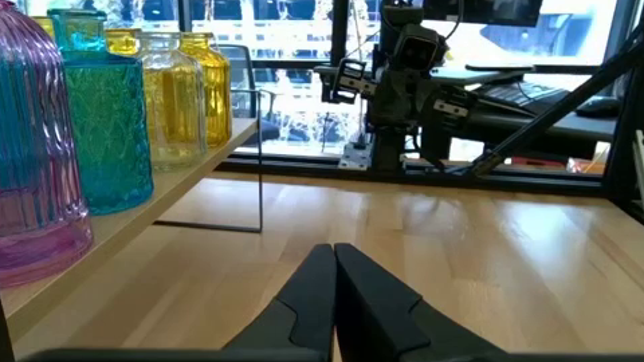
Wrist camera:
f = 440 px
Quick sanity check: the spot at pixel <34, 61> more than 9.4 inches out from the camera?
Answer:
no
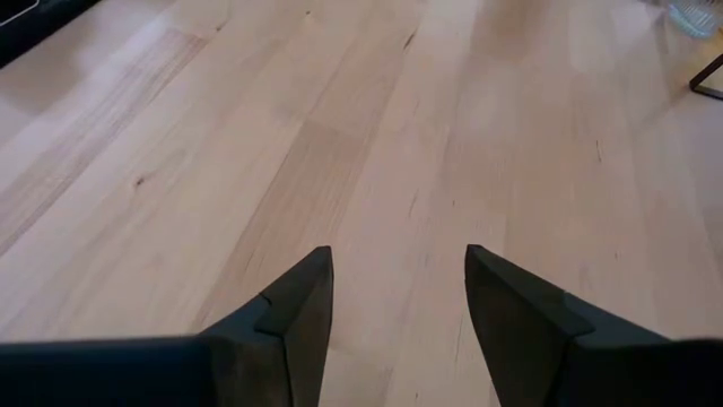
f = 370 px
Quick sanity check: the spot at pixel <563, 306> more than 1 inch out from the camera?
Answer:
yes
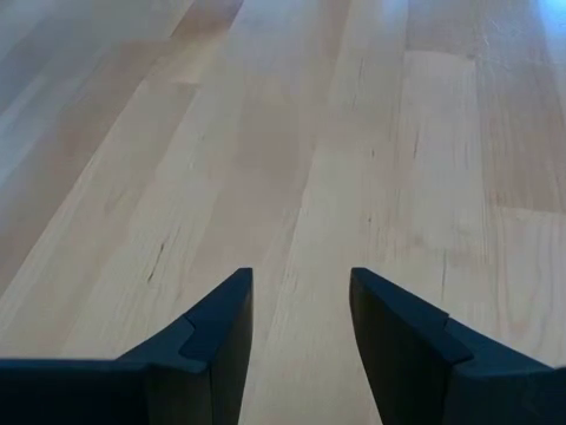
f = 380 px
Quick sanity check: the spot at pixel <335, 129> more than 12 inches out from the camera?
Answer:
no
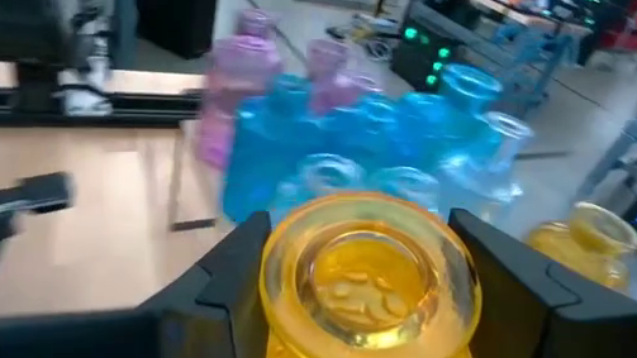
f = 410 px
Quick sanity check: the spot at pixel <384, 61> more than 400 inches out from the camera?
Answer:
no
